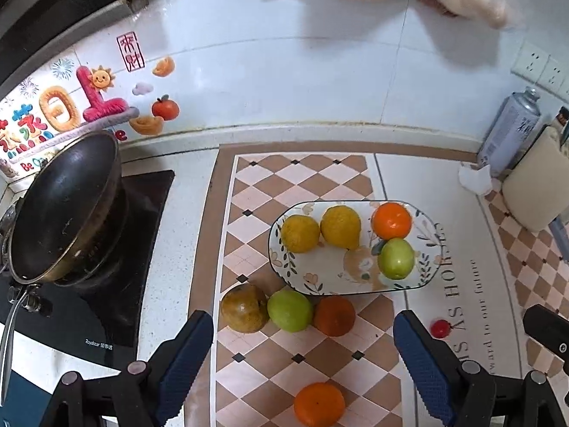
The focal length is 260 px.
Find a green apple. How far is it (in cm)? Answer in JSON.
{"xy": [395, 258], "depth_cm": 34.6}
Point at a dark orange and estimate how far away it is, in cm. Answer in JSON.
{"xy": [334, 316], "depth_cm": 31.9}
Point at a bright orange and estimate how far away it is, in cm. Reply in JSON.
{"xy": [319, 405], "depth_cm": 26.9}
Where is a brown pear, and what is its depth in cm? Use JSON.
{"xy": [244, 307], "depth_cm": 31.7}
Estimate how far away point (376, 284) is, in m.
0.38
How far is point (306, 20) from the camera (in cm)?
30.9
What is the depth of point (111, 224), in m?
0.35
